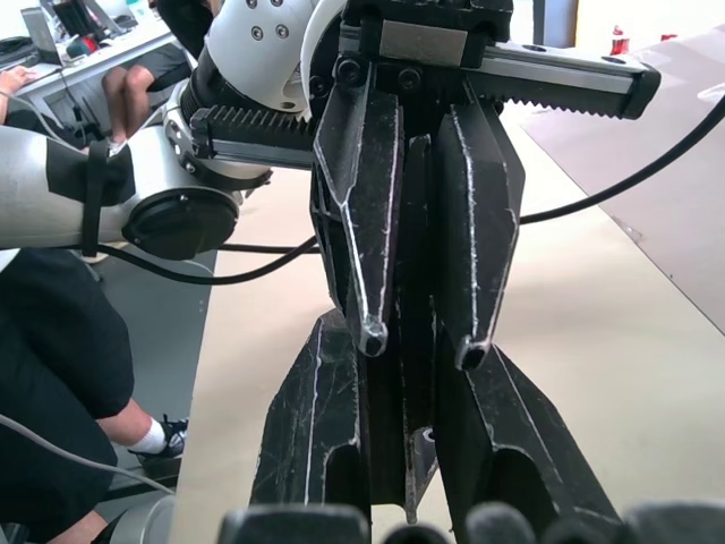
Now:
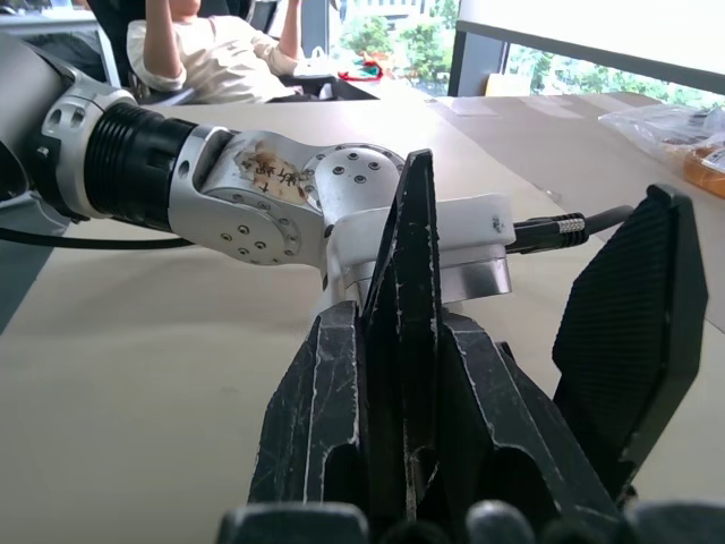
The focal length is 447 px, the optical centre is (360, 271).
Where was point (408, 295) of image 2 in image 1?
moved
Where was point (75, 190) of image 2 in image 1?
moved
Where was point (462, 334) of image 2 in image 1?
on the gripper
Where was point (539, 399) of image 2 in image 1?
on the gripper
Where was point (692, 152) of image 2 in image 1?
out of view
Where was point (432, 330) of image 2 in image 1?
on the gripper
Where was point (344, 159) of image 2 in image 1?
hidden
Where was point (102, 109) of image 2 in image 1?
moved
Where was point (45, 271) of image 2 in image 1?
[198, 390]
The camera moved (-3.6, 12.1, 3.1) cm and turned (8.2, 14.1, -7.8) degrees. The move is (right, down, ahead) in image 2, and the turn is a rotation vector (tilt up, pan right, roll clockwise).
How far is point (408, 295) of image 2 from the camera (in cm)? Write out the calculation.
In image 1: it moved, so can't triangulate
Depth ~ 7.8 cm
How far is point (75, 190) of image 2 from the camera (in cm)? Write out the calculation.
In image 1: it moved, so can't triangulate
Depth ~ 21.2 cm
